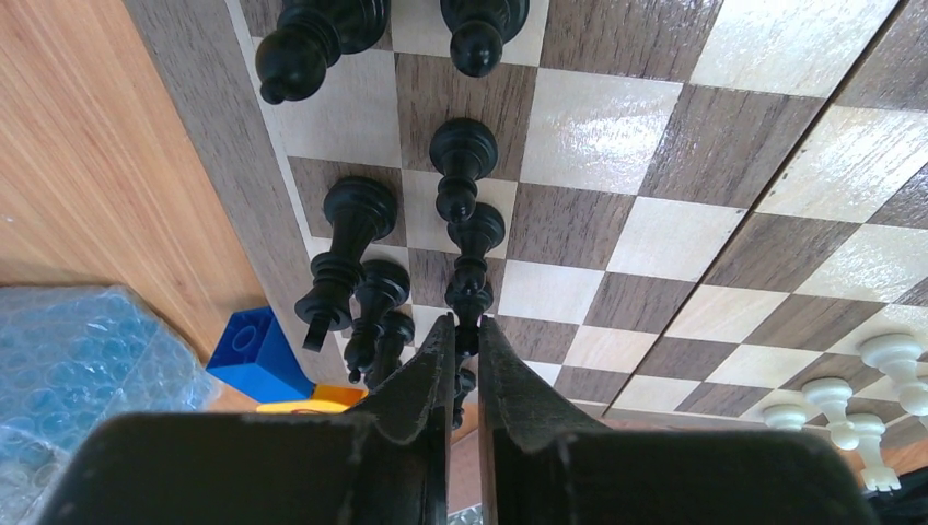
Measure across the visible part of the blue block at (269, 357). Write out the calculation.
Physical size ≈ 4.8 cm
Endpoints: (224, 331), (312, 382)
Apparent size = √((312 − 224)² + (382 − 331)²) = 102 px
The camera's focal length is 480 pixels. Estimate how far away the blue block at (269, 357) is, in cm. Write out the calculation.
Distance from the camera = focal length × physical size ÷ apparent size = 480 × 4.8 ÷ 102 = 22.6 cm
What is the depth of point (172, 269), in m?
0.211
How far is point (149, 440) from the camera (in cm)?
3.3
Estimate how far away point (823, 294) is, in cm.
14.1
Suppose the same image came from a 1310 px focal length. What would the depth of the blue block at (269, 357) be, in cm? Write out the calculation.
Distance from the camera = focal length × physical size ÷ apparent size = 1310 × 4.8 ÷ 102 = 61.6 cm
